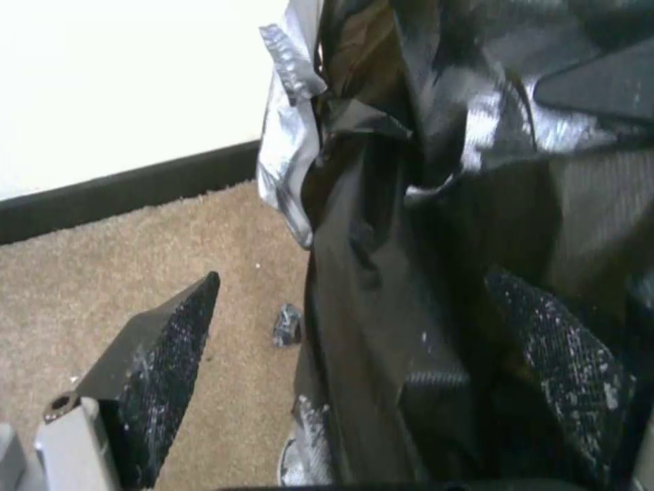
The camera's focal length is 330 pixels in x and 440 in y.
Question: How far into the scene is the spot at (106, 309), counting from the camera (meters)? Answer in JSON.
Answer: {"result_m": 0.425}

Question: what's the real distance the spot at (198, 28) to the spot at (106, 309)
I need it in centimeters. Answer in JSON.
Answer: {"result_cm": 28.7}

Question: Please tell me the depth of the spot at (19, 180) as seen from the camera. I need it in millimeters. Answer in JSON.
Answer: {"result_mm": 402}

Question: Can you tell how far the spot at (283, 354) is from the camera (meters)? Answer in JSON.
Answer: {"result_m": 0.421}

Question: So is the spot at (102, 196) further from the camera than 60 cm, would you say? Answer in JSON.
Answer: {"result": false}

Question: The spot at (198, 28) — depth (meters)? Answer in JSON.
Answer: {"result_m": 0.361}

